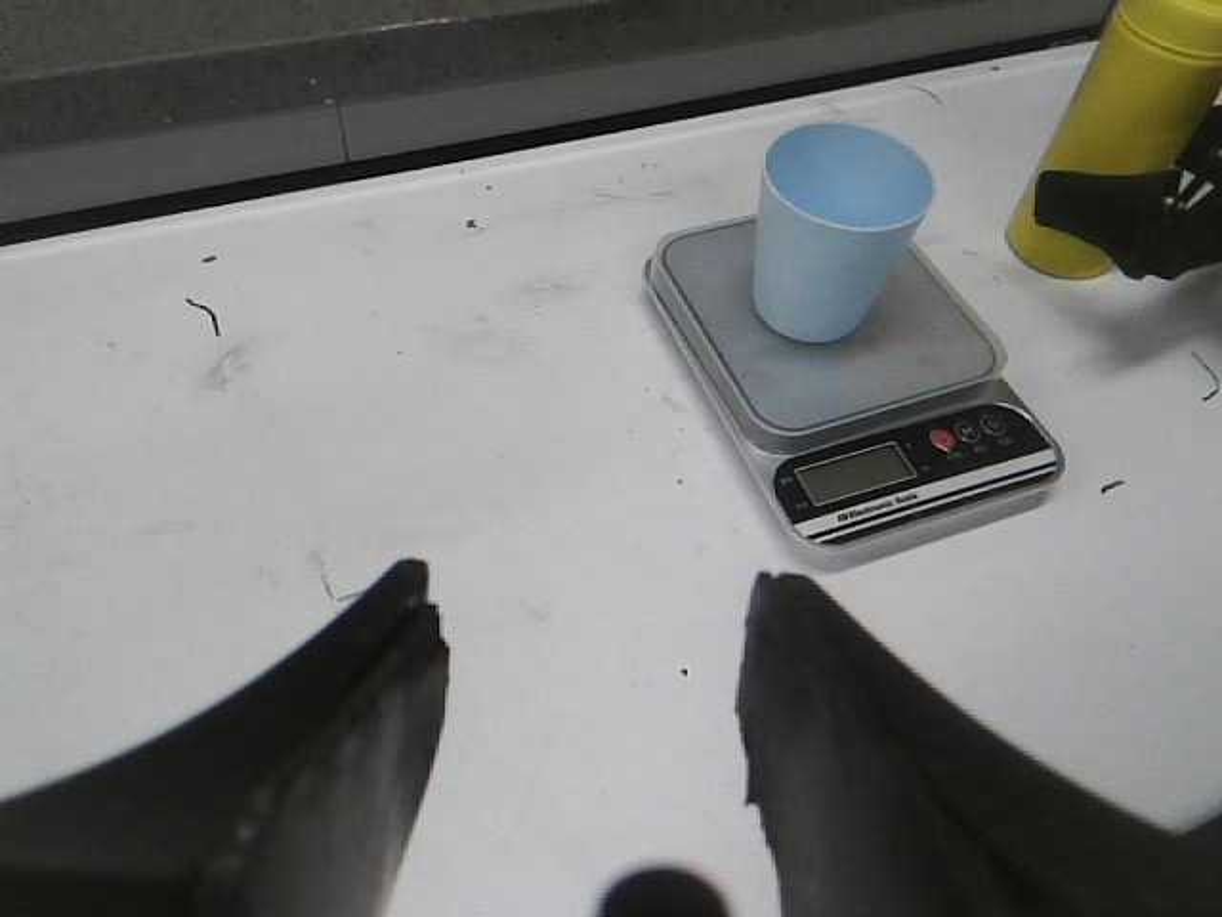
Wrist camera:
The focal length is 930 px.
If you extend the line from the bottle at <1152, 81> through the cup beyond the cup, does it keep heading left or right horizontally?
Answer:
left
Panning a tight window horizontally from the cup toward the bottle at <1152, 81>: is that a pan to the right or left?
Answer:
right
